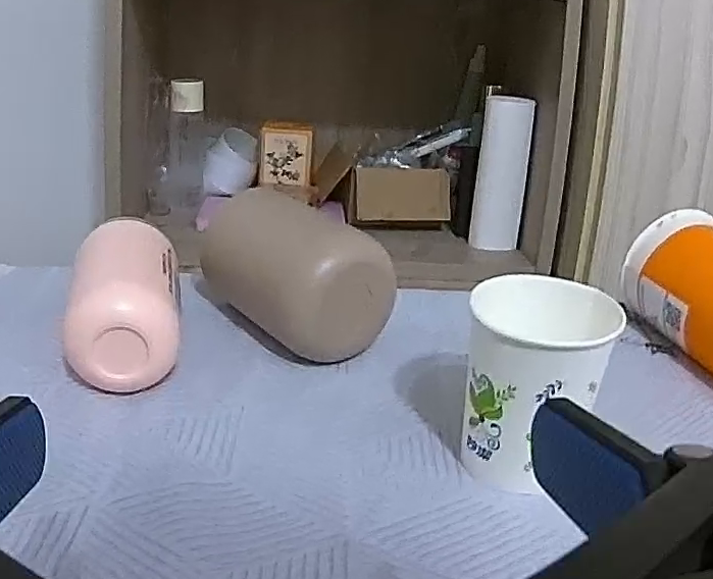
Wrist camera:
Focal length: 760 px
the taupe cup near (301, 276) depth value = 39 cm
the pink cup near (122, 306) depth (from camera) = 34 cm
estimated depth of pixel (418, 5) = 97 cm
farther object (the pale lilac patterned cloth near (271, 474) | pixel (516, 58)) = pixel (516, 58)
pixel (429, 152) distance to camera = 97 cm
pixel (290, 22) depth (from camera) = 97 cm
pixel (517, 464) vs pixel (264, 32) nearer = pixel (517, 464)
